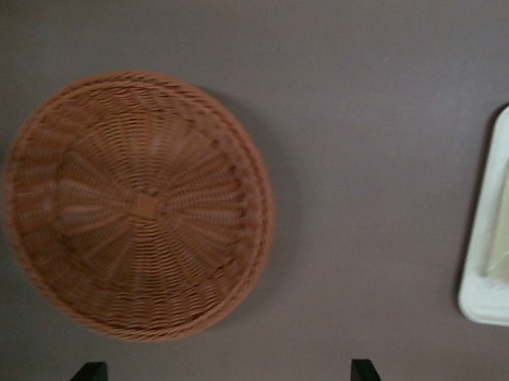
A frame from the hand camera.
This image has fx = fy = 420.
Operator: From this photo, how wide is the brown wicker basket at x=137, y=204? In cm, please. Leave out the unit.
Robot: 28.2
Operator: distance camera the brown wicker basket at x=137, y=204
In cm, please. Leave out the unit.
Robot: 48.4
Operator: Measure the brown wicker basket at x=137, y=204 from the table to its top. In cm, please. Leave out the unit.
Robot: 5.5
